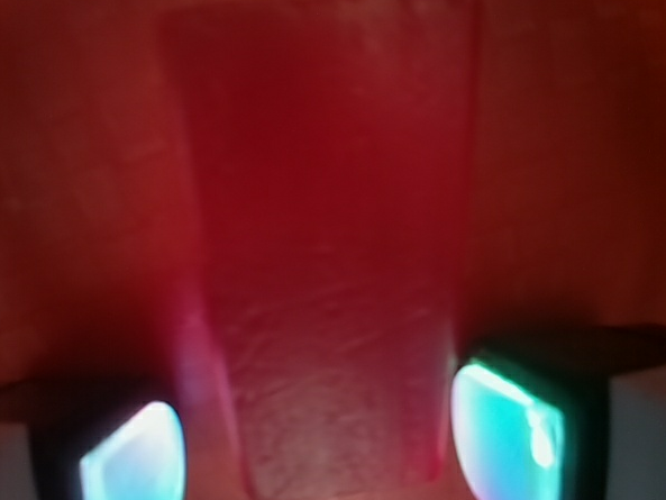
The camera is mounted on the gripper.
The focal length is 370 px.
### depth of pixel (644, 307)
In cm, please. Answer in JSON.
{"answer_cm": 7.5}

### What's the depth to pixel (628, 135) (cm)? Answer in JSON.
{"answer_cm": 6.4}

### i need the depth for pixel (505, 146)
In cm, please. Answer in JSON.
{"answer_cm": 6.2}

### Which one is closer to the lens, pixel (406, 454) or pixel (456, 20), in this image? Answer in JSON.
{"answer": "pixel (456, 20)"}

### how far pixel (406, 454) from pixel (628, 135)
In cm, please. Answer in JSON.
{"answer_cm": 7.7}

